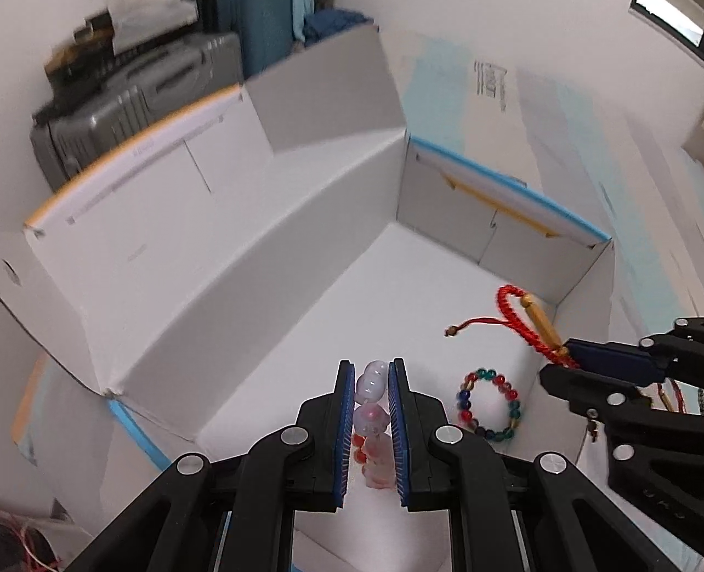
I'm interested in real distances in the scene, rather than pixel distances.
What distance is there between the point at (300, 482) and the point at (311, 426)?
2.0 centimeters
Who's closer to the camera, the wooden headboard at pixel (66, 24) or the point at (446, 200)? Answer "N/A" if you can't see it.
N/A
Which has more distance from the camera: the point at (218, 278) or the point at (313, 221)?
the point at (313, 221)
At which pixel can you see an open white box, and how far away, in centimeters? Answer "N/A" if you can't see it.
(274, 283), 25.0 centimeters
